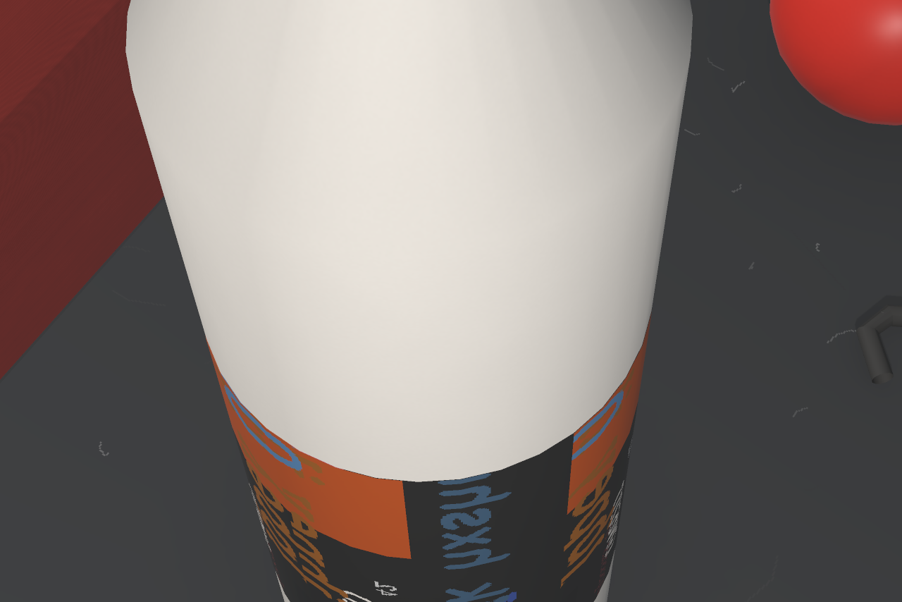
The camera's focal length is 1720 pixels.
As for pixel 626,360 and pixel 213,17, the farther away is pixel 626,360.
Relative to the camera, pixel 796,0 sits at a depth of 0.504 m.
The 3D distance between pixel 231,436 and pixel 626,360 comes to 0.201 m.
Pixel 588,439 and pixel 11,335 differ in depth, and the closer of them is pixel 588,439.
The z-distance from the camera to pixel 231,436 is 0.490 m.
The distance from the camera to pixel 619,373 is 0.316 m.
